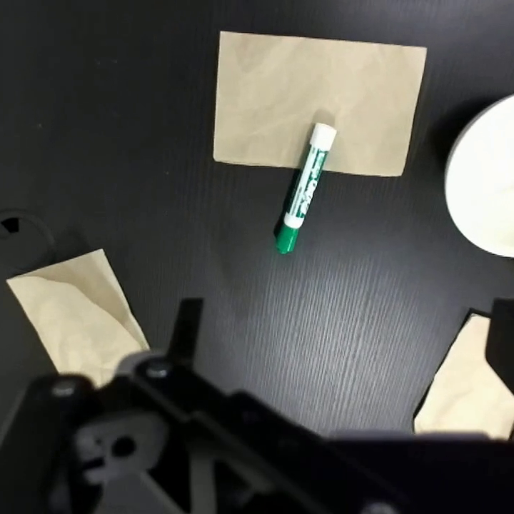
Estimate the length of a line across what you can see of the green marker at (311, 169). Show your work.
Physical span ≈ 12.2 cm
Endpoints: (282, 253), (327, 124)
Span in the image = √((327 - 282)² + (253 - 124)²) = 137 px
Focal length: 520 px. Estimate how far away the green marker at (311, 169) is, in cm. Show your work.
Depth = focal length · physical span / span in the image = 520 · 12.2 / 137 = 46.3 cm
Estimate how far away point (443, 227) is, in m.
0.474
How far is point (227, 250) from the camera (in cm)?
49.6
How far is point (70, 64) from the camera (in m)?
0.436
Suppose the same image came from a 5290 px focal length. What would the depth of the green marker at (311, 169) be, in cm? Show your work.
Depth = focal length · physical span / span in the image = 5290 · 12.2 / 137 = 471.1 cm
